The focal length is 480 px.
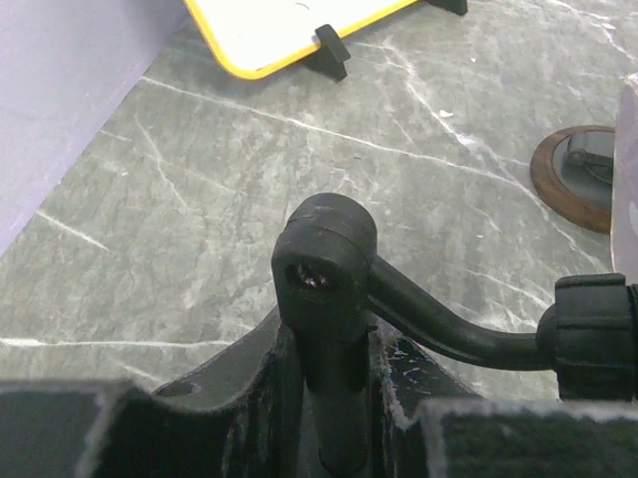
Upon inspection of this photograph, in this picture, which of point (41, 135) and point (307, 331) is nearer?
point (307, 331)

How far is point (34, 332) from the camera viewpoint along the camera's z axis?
267 mm

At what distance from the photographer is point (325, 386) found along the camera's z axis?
0.381ft

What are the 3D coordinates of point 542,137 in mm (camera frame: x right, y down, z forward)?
(156, -71, 322)

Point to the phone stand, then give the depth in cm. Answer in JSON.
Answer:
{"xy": [423, 319], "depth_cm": 10.1}

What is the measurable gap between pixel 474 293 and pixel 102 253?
8.62 inches

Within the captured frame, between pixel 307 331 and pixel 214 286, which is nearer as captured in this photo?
pixel 307 331

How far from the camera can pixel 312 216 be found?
0.301ft

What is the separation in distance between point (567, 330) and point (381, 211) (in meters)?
0.214

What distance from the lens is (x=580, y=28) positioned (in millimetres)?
402

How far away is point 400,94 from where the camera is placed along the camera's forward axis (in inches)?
14.42

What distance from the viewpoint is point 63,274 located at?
289 millimetres

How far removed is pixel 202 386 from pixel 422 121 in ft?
0.994

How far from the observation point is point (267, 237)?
0.292 meters

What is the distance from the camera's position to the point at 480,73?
0.375m

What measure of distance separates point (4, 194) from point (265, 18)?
0.209 meters

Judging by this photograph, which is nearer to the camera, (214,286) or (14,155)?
(214,286)

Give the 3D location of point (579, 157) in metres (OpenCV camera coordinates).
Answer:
(0.161, -0.050, 0.282)
